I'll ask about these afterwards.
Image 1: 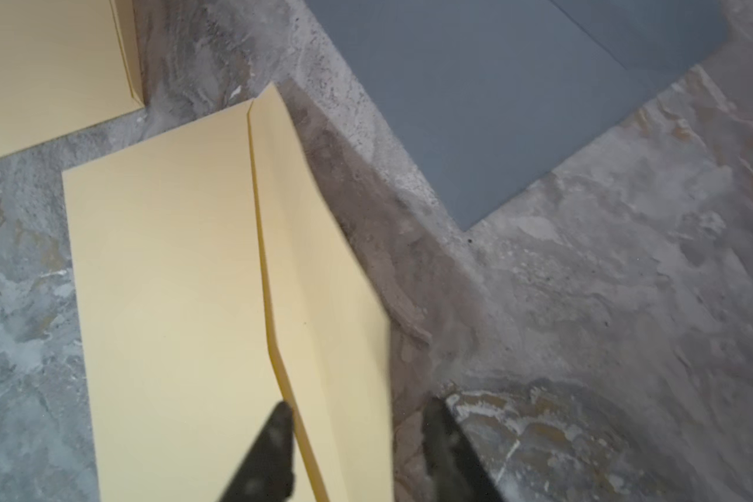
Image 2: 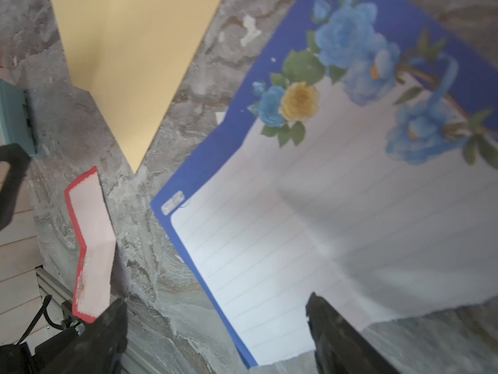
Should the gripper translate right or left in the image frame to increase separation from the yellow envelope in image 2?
right
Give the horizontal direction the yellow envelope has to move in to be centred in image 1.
right
